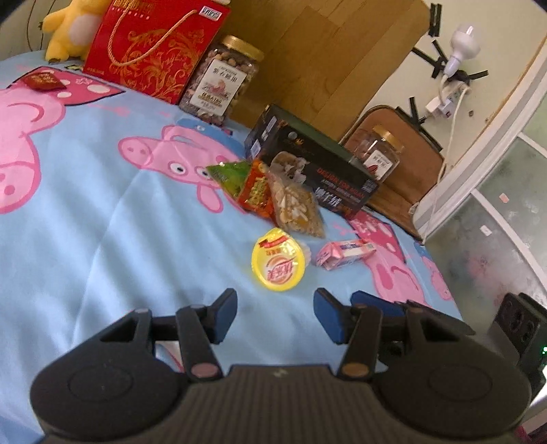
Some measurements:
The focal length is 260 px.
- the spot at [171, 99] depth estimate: 363mm
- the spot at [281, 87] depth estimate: 494mm
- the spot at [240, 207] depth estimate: 259mm
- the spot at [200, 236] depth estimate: 200mm
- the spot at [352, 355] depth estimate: 65mm
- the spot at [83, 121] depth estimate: 196mm
